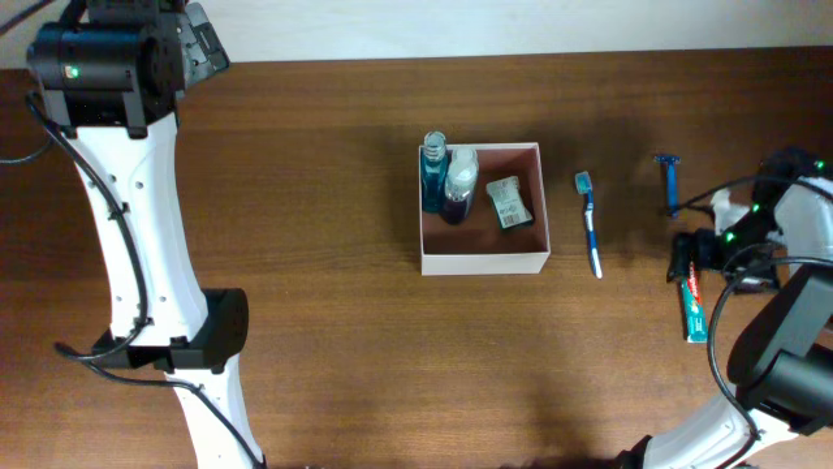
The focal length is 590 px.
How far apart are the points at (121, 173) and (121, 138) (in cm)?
2.6
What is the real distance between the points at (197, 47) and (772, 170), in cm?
63.0
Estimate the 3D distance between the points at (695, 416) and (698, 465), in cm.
5.0
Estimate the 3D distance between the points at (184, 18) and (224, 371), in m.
0.34
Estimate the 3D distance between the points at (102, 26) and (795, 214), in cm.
64.8
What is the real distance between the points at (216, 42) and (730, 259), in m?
0.68
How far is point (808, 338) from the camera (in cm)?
48.3
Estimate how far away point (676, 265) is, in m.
0.82
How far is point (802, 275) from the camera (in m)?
0.49
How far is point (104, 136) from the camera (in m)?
0.41
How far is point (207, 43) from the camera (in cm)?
59.1
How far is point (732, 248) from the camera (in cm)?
76.6
